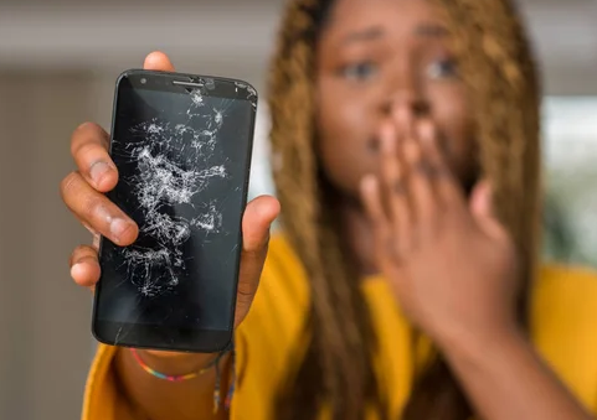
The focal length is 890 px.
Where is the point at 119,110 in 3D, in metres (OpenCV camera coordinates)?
(-0.06, -0.03, 0.30)

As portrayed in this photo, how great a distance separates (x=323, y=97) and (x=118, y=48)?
251 cm

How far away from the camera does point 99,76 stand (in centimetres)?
306

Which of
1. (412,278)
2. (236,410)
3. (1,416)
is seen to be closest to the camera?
(236,410)

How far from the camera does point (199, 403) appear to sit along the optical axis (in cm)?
36

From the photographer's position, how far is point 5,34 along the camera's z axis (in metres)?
2.92

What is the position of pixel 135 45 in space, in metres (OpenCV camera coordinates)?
(-0.53, -0.54, 2.94)

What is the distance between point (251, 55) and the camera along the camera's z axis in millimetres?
2976

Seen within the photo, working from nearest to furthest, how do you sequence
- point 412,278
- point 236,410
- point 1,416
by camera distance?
point 236,410, point 412,278, point 1,416

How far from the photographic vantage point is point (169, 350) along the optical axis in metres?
0.30

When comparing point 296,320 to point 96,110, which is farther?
point 96,110

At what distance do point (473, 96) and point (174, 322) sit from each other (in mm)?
312

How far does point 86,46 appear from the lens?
2.97 m

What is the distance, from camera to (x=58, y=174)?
116 inches

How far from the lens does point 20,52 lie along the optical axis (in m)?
2.98

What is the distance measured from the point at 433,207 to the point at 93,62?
8.73 feet

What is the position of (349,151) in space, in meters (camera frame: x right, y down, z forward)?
(0.03, -0.04, 0.55)

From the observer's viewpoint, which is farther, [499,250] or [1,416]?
[1,416]

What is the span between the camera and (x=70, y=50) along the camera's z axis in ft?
9.77

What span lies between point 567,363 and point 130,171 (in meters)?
0.36

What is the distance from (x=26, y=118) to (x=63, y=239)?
475 millimetres

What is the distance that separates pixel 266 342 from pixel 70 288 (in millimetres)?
2520

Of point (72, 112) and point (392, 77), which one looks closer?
point (392, 77)
